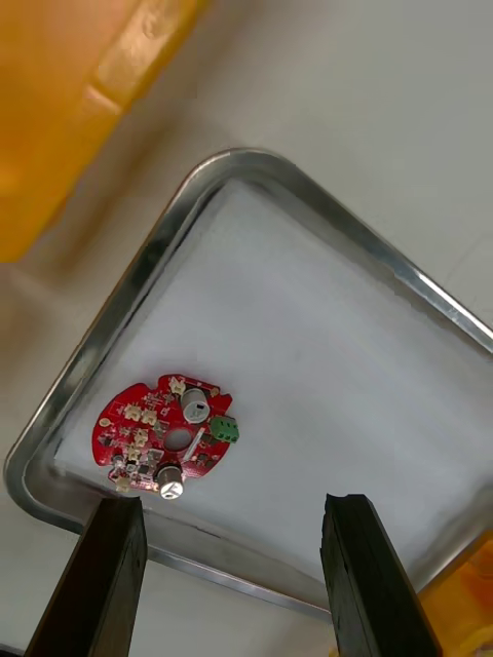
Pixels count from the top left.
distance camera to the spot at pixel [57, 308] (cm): 23.6
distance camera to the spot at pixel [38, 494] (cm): 25.1
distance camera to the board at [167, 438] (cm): 26.4
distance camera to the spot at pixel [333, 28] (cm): 20.8
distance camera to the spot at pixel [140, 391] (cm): 24.8
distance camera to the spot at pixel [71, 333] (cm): 24.2
